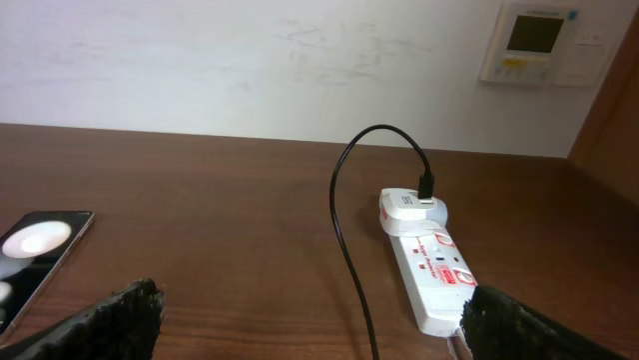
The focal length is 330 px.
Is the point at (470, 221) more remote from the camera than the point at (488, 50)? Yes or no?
No.

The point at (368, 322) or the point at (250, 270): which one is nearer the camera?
The point at (368, 322).

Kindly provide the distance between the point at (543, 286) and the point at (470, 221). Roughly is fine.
Roughly 0.12m in a straight line.

